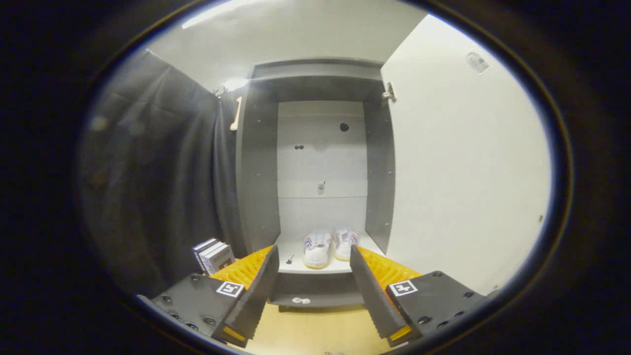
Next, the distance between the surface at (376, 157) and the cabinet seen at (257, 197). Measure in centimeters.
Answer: ~38.4 centimeters
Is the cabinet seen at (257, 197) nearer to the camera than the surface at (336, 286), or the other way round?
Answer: the cabinet seen at (257, 197)
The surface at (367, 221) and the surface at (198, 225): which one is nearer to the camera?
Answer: the surface at (367, 221)
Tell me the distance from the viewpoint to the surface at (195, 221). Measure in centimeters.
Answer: ~67.4 centimeters
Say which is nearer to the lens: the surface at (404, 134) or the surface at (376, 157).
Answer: the surface at (404, 134)
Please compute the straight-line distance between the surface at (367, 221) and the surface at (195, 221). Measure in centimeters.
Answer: ~87.6 centimeters
